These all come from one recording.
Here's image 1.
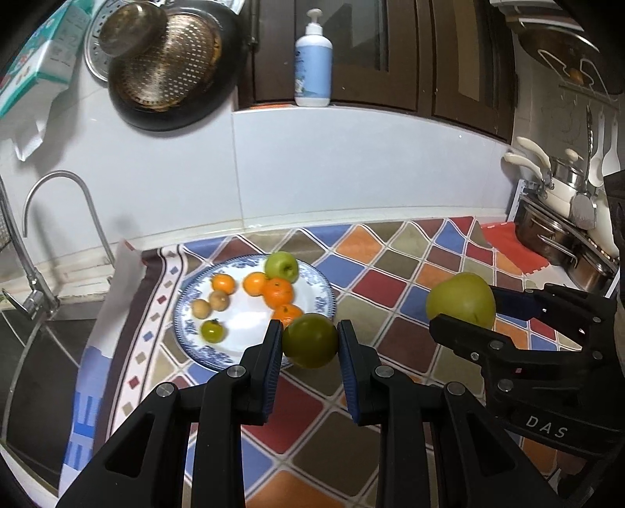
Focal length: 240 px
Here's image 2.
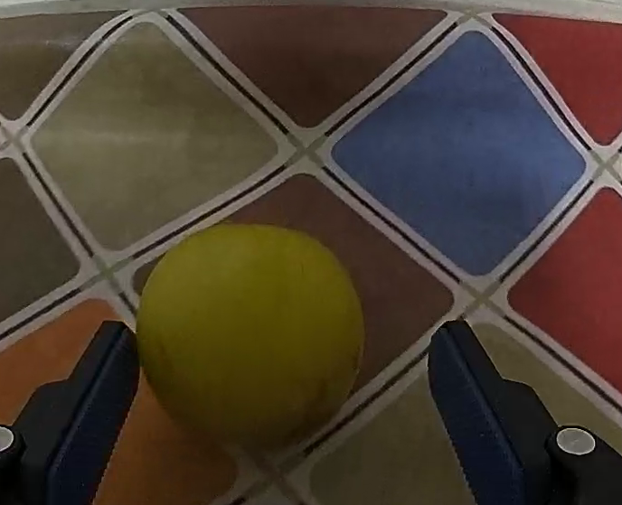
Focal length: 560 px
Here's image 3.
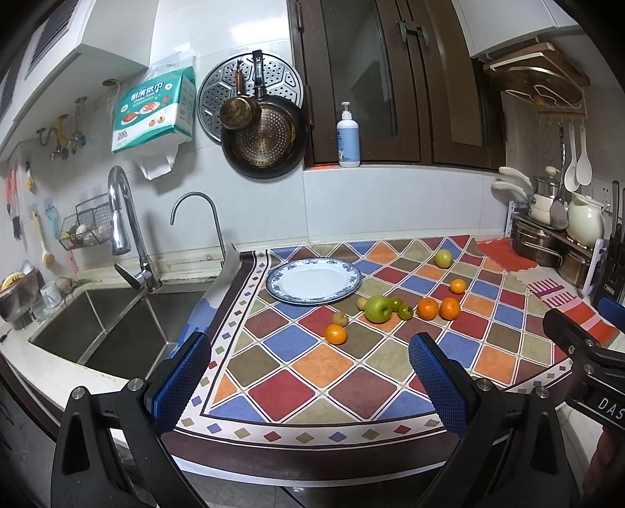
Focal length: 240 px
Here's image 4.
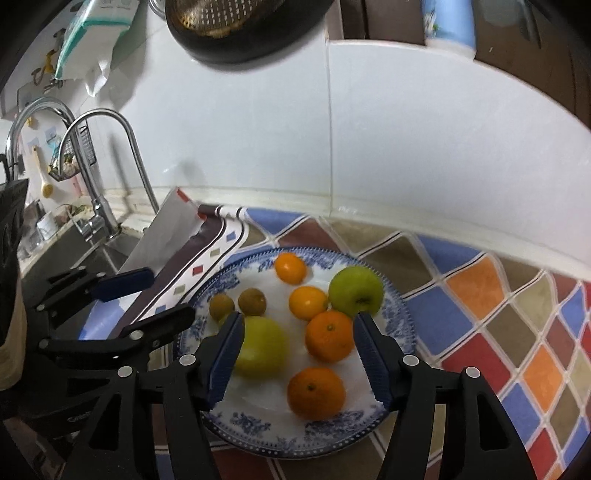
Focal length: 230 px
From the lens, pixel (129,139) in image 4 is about 197 mm away.
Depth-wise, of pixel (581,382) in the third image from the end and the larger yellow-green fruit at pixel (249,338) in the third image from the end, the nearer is the larger yellow-green fruit at pixel (249,338) in the third image from the end.
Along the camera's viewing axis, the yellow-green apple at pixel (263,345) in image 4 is 152 mm out.
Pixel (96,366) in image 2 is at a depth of 98 mm.
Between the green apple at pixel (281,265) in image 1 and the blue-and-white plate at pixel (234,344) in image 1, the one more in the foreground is the blue-and-white plate.
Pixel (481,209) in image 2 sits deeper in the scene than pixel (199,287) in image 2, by 67 mm.
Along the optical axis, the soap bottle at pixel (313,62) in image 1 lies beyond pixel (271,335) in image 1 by 175 mm.
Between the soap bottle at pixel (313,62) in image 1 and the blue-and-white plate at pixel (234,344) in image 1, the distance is 419 mm.
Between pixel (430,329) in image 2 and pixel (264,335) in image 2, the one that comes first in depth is pixel (264,335) in image 2.
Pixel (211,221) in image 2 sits 170 mm from the camera.
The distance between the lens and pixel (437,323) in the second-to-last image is 384 mm.
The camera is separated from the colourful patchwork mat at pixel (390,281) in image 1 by 361 mm.
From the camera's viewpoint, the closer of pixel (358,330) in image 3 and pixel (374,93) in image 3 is pixel (358,330) in image 3.
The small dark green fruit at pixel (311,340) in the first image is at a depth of 102 mm.
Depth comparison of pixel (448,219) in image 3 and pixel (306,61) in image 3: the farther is pixel (448,219) in image 3.
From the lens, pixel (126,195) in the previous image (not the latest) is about 498 mm away.
